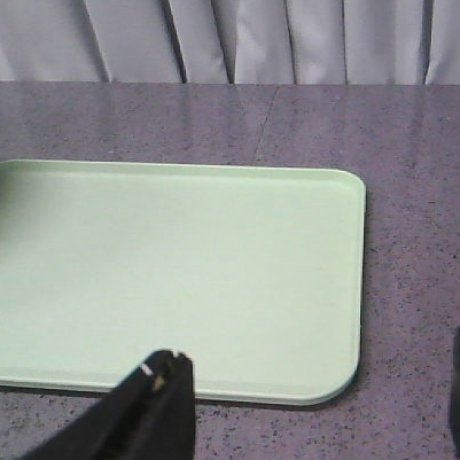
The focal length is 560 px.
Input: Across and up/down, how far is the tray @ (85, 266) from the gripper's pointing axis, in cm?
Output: left 17.7 cm; down 10.9 cm
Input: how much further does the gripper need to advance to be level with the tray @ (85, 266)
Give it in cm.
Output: ~30.2 cm
